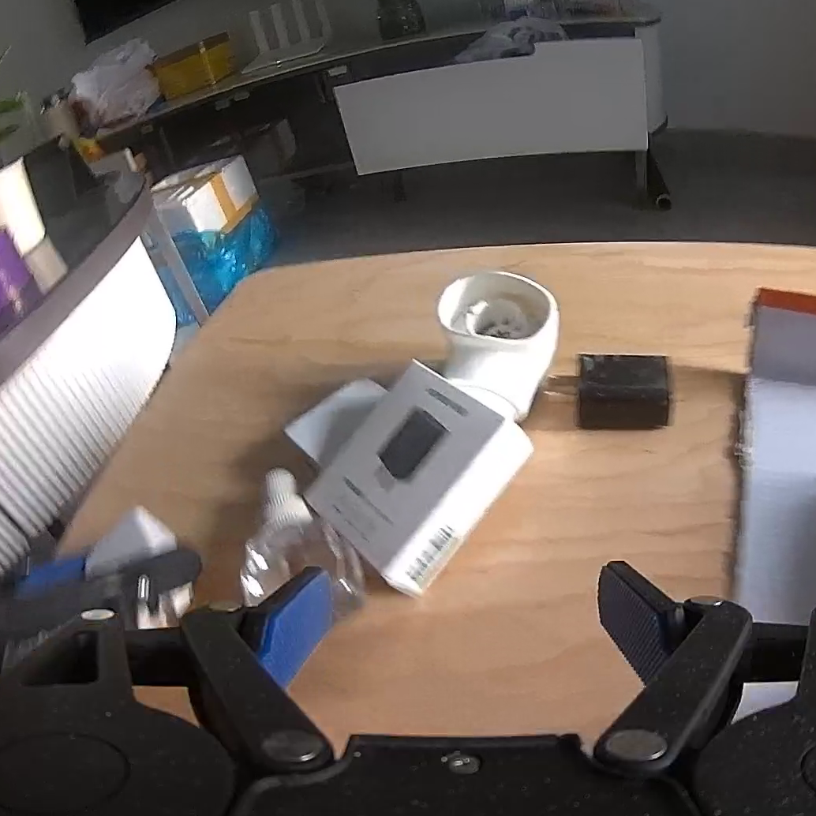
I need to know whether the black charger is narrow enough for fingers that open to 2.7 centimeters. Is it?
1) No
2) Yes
1) No
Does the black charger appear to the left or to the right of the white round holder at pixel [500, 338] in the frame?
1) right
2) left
1) right
